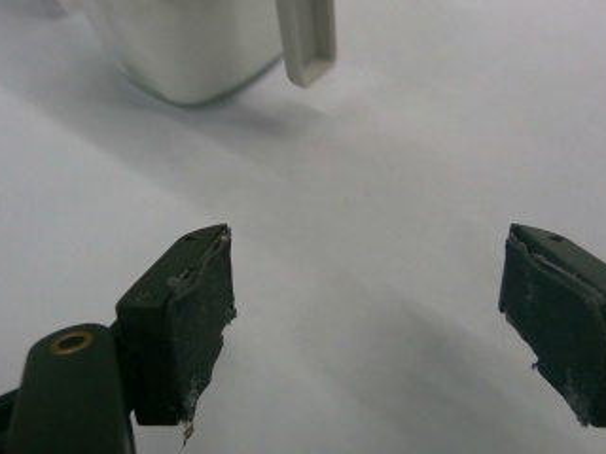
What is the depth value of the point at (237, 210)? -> 14.9 cm
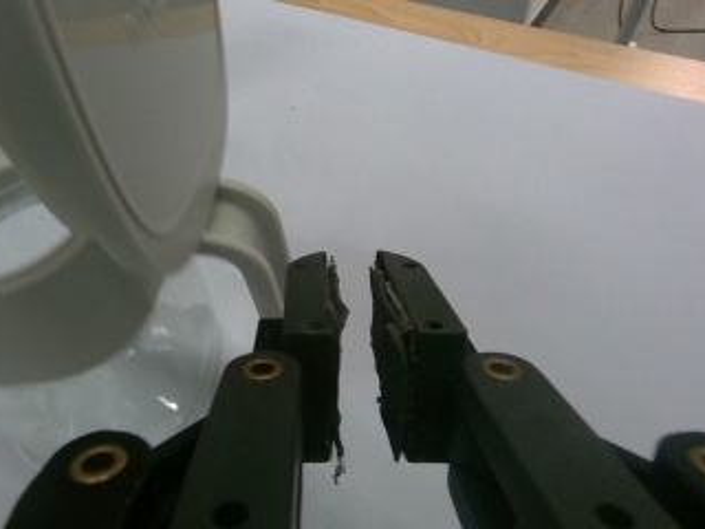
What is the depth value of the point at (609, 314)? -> 20.7 cm
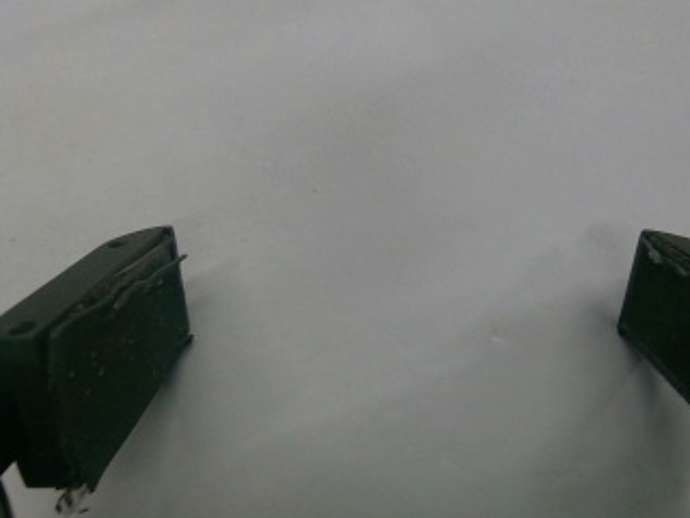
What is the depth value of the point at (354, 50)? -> 12.8 cm
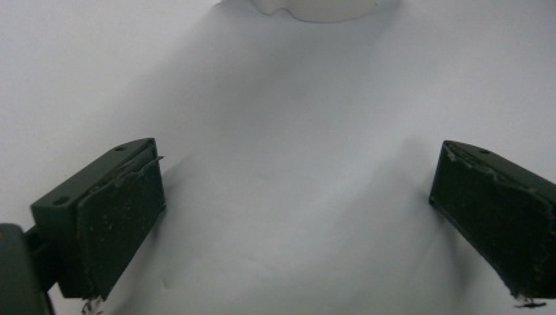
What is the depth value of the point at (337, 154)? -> 10.5 cm
